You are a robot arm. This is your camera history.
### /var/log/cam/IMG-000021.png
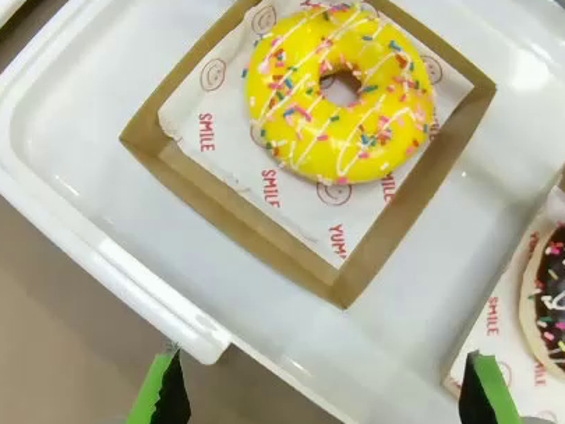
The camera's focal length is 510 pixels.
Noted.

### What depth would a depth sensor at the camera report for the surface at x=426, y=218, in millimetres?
255

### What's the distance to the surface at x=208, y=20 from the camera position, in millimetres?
263

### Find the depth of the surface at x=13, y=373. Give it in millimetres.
232

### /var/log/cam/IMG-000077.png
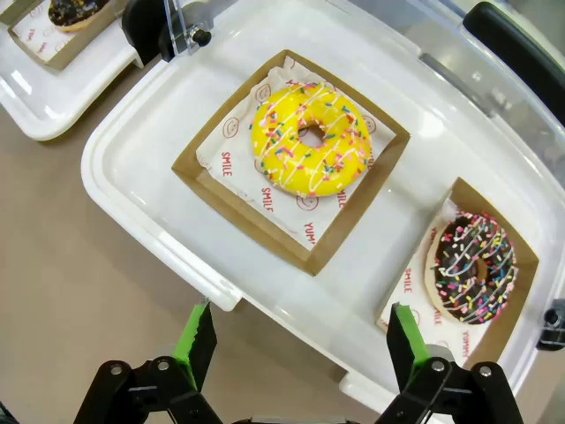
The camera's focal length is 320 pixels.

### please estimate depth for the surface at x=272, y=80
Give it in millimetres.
249

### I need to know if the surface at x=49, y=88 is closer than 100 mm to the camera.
nope

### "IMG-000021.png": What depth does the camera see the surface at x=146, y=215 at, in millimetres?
241

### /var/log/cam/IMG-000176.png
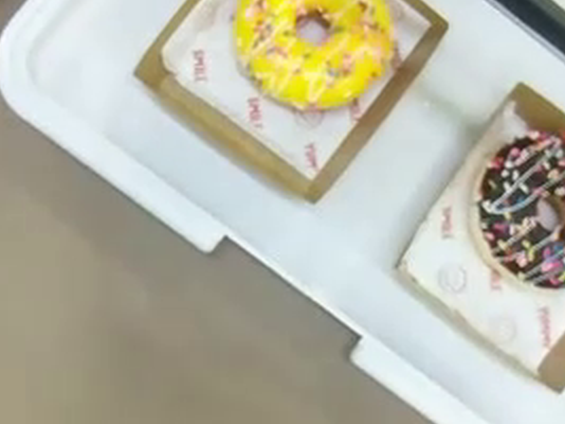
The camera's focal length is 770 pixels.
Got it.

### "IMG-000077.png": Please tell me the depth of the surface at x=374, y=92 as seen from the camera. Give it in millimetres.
281

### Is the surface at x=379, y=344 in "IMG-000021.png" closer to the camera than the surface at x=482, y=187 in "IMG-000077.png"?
yep

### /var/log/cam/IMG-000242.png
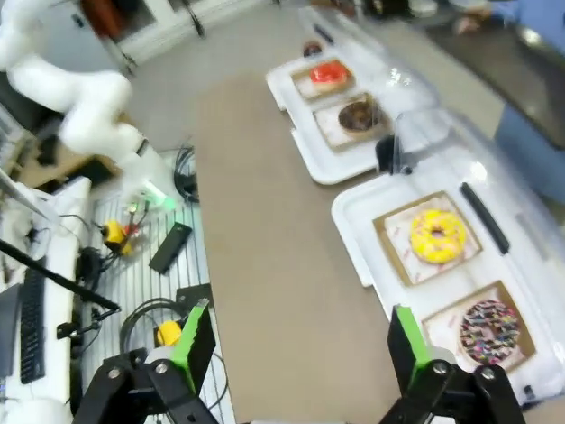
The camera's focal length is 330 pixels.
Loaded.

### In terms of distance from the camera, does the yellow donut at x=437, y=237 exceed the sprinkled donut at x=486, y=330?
yep

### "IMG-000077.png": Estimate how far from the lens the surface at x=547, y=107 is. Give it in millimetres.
81

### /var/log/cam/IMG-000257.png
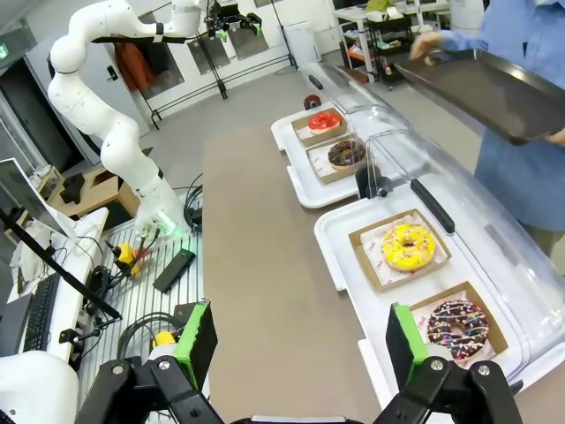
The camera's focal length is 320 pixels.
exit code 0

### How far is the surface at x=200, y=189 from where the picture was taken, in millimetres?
1125

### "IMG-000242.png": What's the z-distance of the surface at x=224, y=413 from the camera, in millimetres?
579

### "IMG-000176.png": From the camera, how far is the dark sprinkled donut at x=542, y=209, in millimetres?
446

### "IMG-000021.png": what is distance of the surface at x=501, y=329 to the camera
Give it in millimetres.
247

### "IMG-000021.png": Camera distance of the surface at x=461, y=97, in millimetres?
254

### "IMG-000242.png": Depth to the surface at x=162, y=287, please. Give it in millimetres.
797

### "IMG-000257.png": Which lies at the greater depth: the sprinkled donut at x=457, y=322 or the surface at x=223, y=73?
surface at x=223, y=73

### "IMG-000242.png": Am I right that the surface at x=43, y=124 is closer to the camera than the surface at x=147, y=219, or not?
nope

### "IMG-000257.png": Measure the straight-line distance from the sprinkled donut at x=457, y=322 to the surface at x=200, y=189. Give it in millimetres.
947

